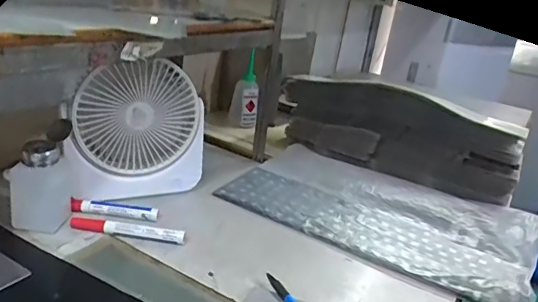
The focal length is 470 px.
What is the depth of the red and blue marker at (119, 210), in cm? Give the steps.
Edge pixels: (70, 204), (157, 215)
Actual size across the view ≈ 11.4 cm
Apparent size = √((157 − 70)² + (215 − 204)²) = 88 px
Depth = focal length × actual size / apparent size = 470 × 11.4 / 88 = 60.9 cm
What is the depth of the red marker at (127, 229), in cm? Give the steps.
Edge pixels: (69, 221), (184, 238)
Actual size across the view ≈ 14.2 cm
Apparent size = √((184 − 69)² + (238 − 221)²) = 116 px
Depth = focal length × actual size / apparent size = 470 × 14.2 / 116 = 57.5 cm
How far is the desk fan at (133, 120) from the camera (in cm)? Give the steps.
Edge pixels: (136, 60), (135, 197)
Actual size across the view ≈ 18.8 cm
Apparent size = √((136 − 135)² + (197 − 60)²) = 137 px
Depth = focal length × actual size / apparent size = 470 × 18.8 / 137 = 64.5 cm
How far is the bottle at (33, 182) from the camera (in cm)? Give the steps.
Edge pixels: (54, 120), (53, 233)
Actual size across the view ≈ 13.5 cm
Apparent size = √((54 − 53)² + (233 − 120)²) = 113 px
Depth = focal length × actual size / apparent size = 470 × 13.5 / 113 = 56.2 cm
